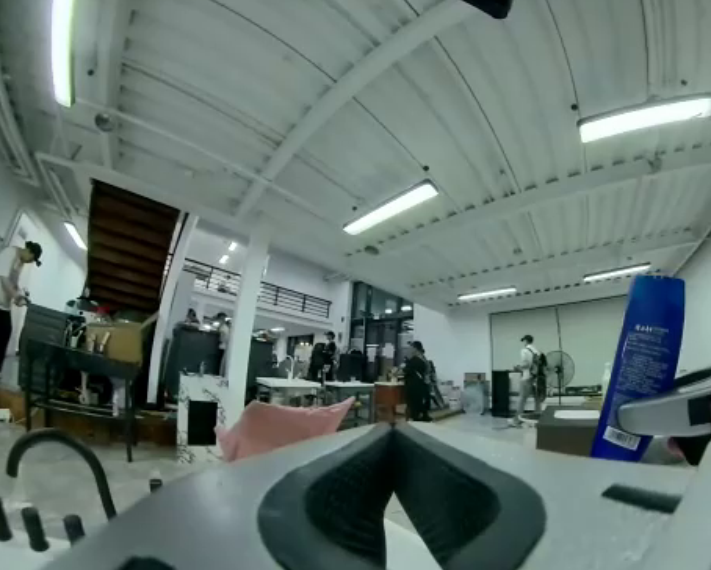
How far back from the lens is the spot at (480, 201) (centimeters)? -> 243.5
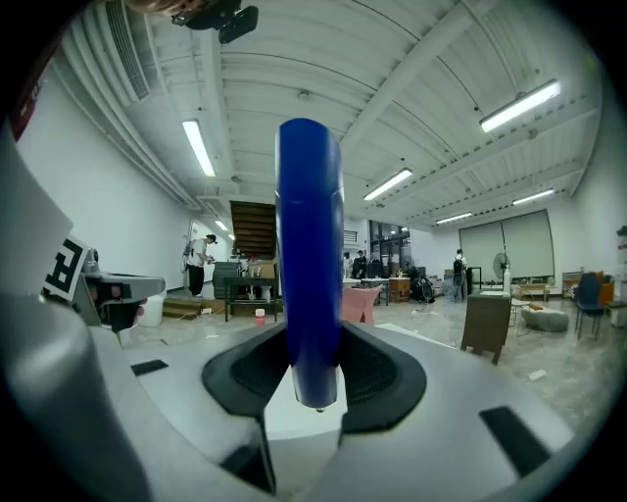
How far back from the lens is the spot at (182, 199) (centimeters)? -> 288.9
